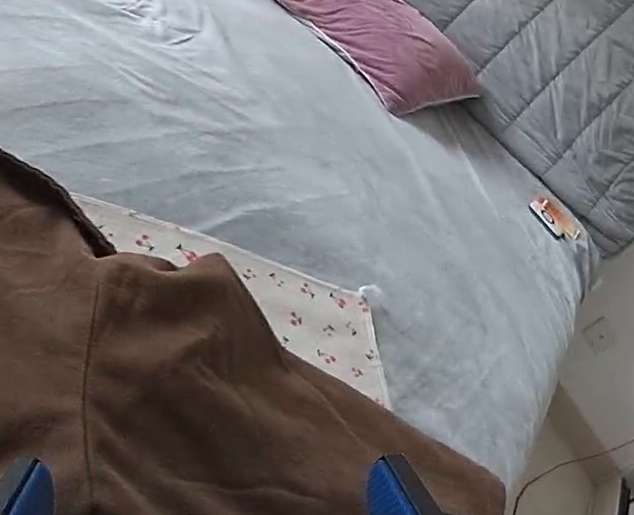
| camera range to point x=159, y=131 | 54.2 centimeters |
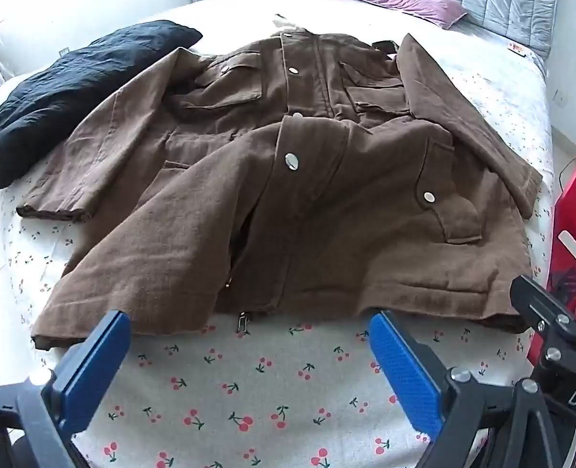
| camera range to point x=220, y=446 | 17.1 centimeters |
